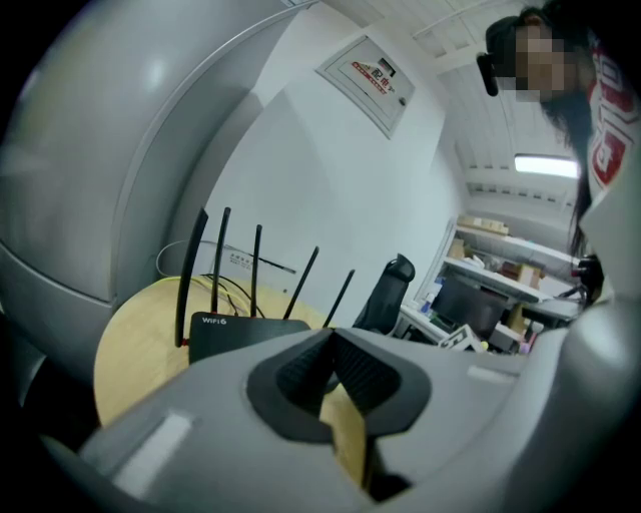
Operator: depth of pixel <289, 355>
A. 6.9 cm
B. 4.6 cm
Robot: A
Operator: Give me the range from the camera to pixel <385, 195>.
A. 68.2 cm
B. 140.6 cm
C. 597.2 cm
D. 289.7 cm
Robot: A
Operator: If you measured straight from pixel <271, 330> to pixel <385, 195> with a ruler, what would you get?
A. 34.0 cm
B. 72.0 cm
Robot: B
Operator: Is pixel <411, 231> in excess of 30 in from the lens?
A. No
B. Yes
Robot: B
